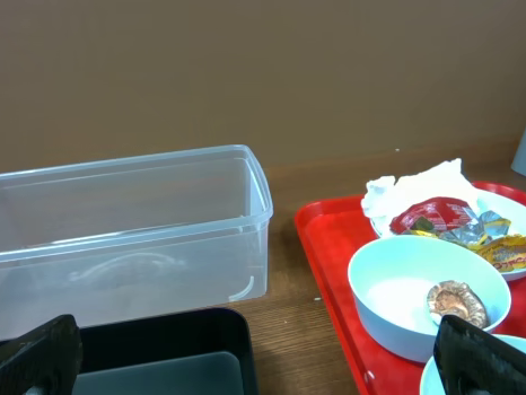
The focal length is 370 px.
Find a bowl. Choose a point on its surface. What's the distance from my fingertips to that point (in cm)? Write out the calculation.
Where the fingertips would meet: pixel (257, 334), depth ≈ 9.5 cm
Bowl: pixel (400, 264), depth ≈ 35.5 cm
Ahead = object depth − fingertip depth = 35.5 − 9.5 = 26.0 cm
Right of the fingertips ≈ 13.6 cm
Down from the fingertips ≈ 2.4 cm
Total distance = √(ahead² + right² + down²) = √(26.0² + 13.6² + 2.4²) = 29.4 cm
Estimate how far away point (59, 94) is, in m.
0.531
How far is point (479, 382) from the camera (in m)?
0.078
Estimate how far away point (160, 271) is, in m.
0.316
